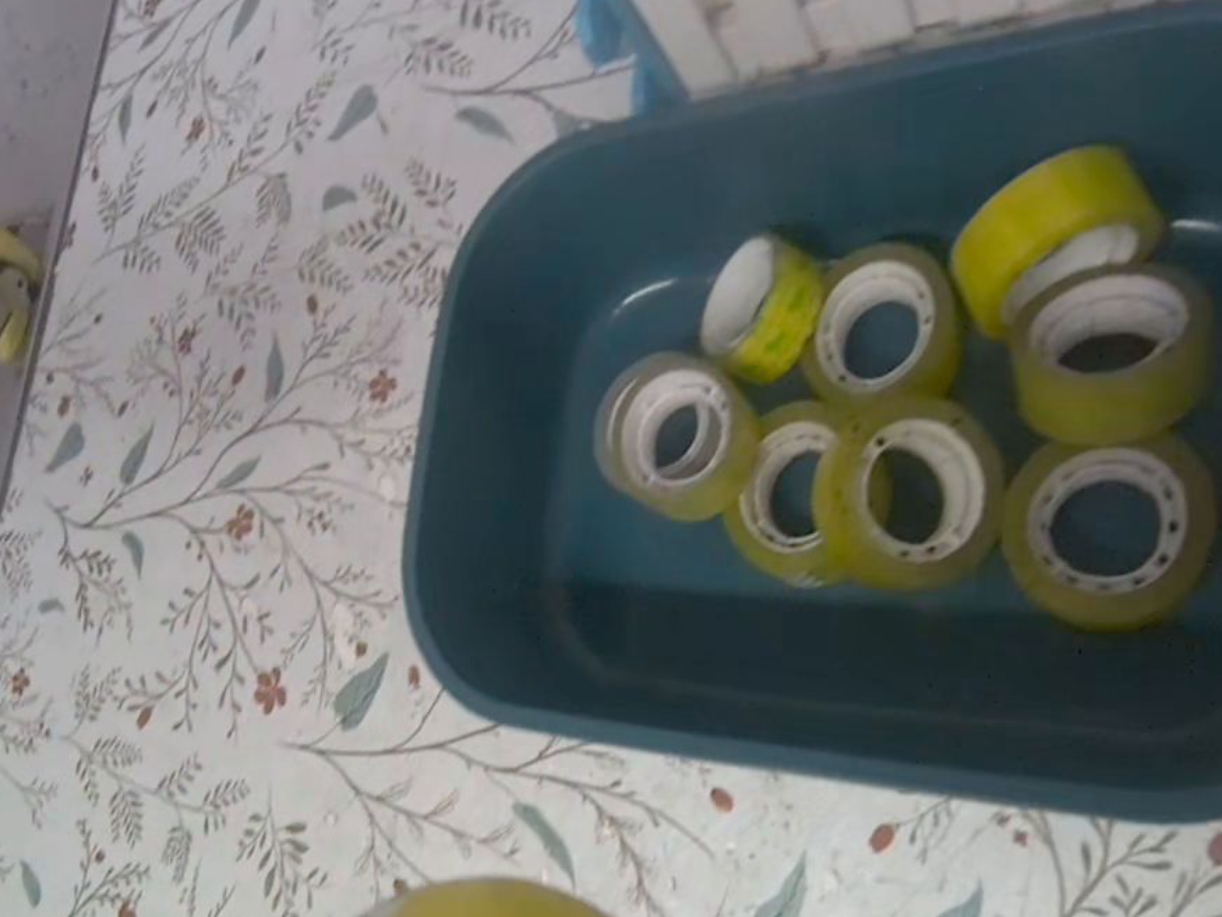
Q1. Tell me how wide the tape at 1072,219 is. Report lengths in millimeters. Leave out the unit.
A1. 29

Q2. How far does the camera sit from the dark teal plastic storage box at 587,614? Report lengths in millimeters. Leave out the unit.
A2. 322

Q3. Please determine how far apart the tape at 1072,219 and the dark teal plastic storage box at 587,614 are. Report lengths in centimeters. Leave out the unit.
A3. 18.0

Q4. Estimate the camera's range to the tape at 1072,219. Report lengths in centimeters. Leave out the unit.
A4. 23.4

